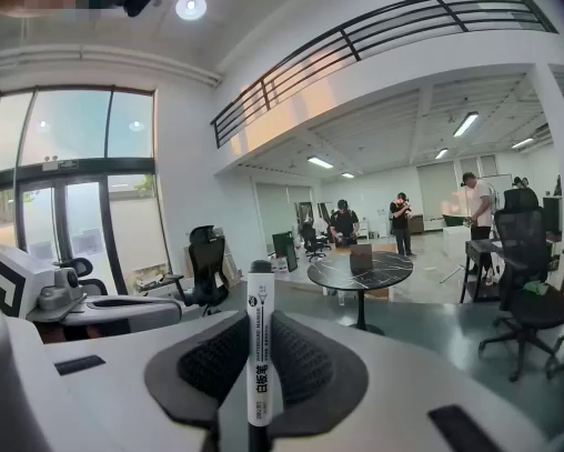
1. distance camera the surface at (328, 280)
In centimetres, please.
Measured from the camera, the surface at (328, 280) is 117.0 centimetres away.
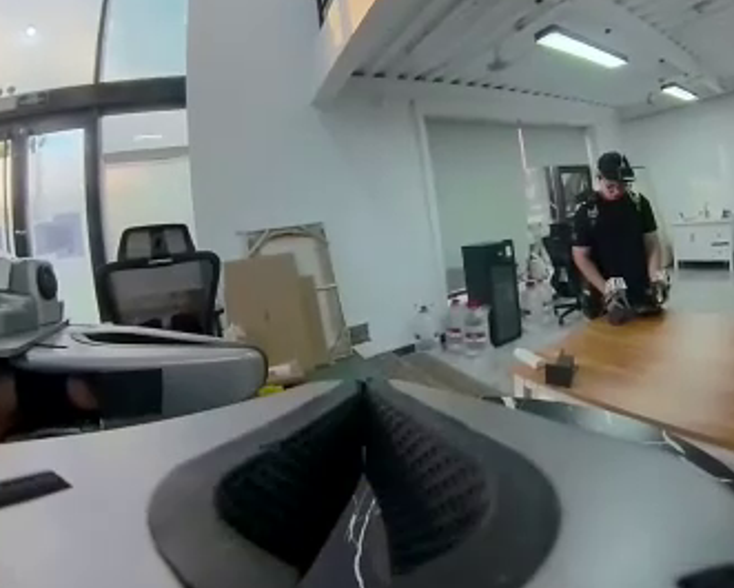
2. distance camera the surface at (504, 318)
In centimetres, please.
Measured from the camera, the surface at (504, 318) is 350.0 centimetres away.
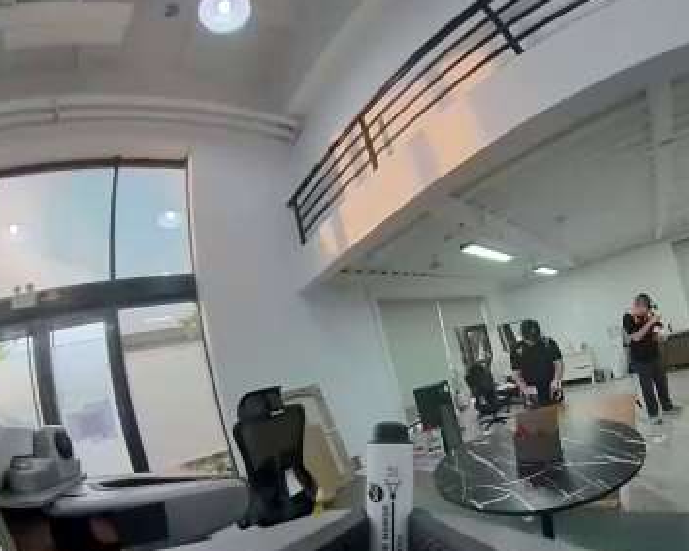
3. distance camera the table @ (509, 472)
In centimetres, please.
Measured from the camera, the table @ (509, 472) is 76.7 centimetres away.
